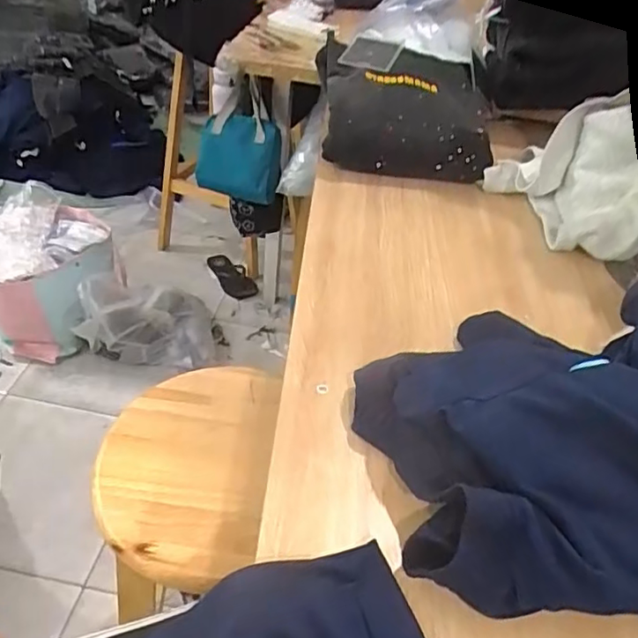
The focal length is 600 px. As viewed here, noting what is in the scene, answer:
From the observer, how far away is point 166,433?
0.72 meters

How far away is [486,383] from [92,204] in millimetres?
2024

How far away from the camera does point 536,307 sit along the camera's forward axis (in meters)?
0.72

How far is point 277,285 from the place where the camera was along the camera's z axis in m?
1.85

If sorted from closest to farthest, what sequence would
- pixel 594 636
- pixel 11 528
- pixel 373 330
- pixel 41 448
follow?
1. pixel 594 636
2. pixel 373 330
3. pixel 11 528
4. pixel 41 448

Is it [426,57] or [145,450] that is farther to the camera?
[426,57]

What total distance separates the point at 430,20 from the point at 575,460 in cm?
100.5

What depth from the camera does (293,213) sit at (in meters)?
2.13

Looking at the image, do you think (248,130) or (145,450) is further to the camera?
(248,130)

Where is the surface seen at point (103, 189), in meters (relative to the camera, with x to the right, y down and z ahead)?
(-0.806, -0.483, 2.239)

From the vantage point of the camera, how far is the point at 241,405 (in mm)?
756

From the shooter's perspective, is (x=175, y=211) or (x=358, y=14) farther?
(x=175, y=211)

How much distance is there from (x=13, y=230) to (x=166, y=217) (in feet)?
2.02

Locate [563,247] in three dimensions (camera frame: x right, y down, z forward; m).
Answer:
(0.323, -0.095, 0.791)

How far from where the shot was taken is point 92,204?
2207 millimetres

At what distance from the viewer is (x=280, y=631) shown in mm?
397

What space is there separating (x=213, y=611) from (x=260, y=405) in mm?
356

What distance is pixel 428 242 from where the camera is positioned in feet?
2.69

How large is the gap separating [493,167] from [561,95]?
1.145 feet

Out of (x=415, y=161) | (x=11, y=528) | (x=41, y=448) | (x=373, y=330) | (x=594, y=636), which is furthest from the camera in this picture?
(x=41, y=448)

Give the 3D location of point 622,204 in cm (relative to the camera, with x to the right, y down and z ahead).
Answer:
(40.5, -15.3, 79.8)

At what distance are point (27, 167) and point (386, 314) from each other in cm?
195.4

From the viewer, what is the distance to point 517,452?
460 mm
